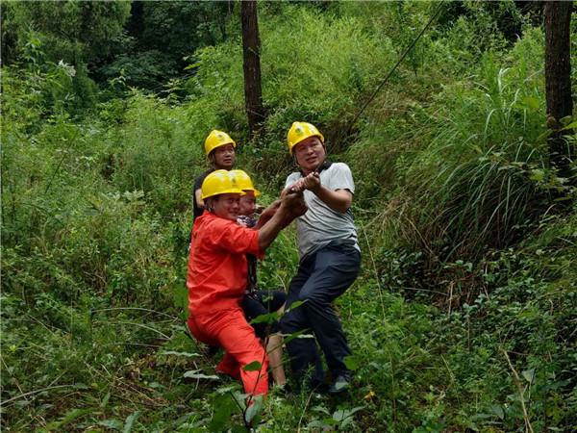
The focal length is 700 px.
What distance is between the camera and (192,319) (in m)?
4.56

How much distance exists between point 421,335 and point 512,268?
108 cm

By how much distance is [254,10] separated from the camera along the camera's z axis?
447 inches

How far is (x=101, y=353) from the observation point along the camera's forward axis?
5.26 m

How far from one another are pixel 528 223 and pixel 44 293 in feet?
13.6

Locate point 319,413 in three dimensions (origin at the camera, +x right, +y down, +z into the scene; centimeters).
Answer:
(18, 116, 415)

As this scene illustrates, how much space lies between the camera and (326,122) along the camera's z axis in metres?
9.91

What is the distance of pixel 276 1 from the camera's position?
1534cm

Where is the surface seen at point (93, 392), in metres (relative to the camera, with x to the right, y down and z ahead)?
(-1.36, 1.22, 4.89)

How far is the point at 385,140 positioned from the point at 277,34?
5762 millimetres

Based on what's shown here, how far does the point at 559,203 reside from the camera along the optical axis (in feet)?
18.7

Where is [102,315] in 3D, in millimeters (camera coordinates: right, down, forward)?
(-1562, 827, 5898)

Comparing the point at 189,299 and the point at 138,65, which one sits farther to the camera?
the point at 138,65

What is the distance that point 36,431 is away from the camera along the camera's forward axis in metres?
4.08

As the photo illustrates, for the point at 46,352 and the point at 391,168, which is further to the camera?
the point at 391,168

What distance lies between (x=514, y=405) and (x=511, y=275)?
187cm

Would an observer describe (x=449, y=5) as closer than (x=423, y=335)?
No

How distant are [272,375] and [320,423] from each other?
1434mm

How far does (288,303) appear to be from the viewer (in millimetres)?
4637

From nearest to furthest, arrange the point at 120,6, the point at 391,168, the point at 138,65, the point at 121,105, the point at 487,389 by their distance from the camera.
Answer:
the point at 487,389, the point at 391,168, the point at 121,105, the point at 120,6, the point at 138,65

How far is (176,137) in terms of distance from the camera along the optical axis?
10.6 m

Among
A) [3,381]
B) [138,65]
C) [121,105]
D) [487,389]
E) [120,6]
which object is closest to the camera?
[487,389]

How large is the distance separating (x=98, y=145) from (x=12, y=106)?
3.06m
